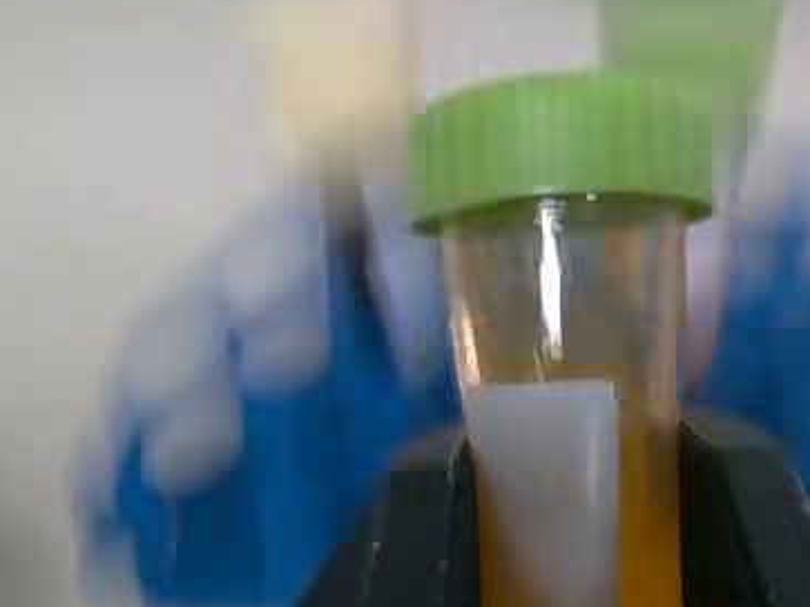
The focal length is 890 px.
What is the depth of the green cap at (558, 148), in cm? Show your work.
Real span ≈ 3.0 cm
Edges: (412, 156), (710, 141)
Apparent span = √((710 - 412)² + (156 - 141)²) = 298 px
Depth = focal length · real span / apparent span = 890 · 3.0 / 298 = 9.0 cm
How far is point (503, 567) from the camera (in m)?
0.09
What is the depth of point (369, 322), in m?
0.22
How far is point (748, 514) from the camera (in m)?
0.08
